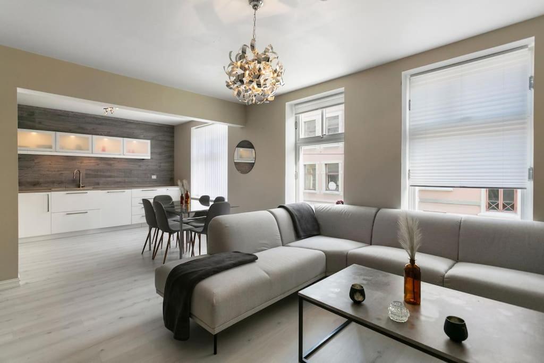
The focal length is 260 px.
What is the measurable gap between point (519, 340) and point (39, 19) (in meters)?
4.22

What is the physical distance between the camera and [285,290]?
2.33m

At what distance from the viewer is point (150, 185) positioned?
22.9ft

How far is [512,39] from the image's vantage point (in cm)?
251

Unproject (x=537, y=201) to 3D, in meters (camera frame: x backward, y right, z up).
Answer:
(-2.42, 2.51, -0.19)

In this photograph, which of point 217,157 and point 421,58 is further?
point 217,157

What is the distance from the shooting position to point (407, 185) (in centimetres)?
333

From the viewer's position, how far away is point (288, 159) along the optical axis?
449 centimetres

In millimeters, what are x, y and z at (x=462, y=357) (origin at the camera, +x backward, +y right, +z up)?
(-1137, 844, -781)

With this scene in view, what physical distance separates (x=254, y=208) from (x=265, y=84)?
3324 mm

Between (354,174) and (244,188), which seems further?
(244,188)

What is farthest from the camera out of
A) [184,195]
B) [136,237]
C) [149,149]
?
[149,149]

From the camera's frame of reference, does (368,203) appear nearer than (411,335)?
No

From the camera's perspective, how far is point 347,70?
141 inches

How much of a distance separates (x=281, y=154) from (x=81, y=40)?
3.01 m

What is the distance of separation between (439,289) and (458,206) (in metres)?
1.66

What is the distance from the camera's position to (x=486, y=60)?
276 centimetres

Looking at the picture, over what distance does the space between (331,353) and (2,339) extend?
8.37 feet

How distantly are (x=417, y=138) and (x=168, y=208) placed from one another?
3693 mm

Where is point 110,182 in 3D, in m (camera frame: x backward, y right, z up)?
(-6.43, -4.05, -0.01)

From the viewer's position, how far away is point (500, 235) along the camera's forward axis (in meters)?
2.39

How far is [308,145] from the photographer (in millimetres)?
4402

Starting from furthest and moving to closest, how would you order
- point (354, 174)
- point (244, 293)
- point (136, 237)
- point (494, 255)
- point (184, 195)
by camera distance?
1. point (136, 237)
2. point (184, 195)
3. point (354, 174)
4. point (494, 255)
5. point (244, 293)
